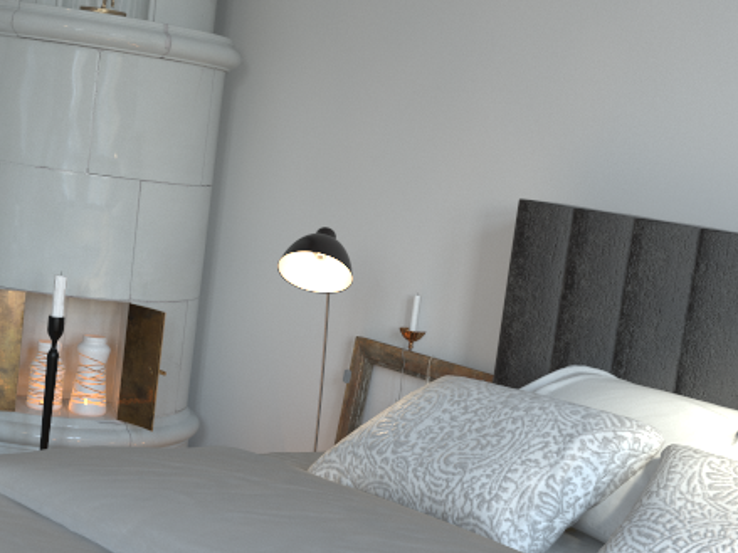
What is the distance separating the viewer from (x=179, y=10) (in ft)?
13.0

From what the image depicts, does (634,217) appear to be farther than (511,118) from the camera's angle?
No

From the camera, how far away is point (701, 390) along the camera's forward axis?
2806 mm

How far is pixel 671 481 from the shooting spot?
6.99ft

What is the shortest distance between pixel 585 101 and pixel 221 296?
148 cm

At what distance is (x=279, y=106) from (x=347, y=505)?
227cm

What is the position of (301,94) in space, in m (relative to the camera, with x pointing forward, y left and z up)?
(4.12, 0.18, 0.49)

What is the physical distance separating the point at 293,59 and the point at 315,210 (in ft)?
1.43

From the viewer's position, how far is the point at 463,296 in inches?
141

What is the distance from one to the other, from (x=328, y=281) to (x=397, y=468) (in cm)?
83

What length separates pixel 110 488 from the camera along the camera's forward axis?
2.09 metres

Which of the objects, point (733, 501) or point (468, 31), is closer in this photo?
point (733, 501)

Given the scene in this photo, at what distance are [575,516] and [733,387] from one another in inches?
25.2

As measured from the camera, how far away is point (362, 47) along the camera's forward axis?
3925 millimetres

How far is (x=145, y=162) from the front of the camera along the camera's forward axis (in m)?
3.89

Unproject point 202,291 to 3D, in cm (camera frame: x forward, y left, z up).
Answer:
(446, 49, -5)

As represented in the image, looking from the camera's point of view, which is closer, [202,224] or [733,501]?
[733,501]

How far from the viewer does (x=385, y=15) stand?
3856mm

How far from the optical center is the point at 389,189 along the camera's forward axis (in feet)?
12.5

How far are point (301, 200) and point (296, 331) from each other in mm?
357

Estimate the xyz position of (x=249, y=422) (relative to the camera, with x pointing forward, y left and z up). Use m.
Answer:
(4.24, 0.34, -0.42)

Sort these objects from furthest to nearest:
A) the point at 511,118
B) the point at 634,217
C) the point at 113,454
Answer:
the point at 511,118 → the point at 634,217 → the point at 113,454

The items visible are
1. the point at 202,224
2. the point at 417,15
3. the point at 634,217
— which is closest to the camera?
the point at 634,217
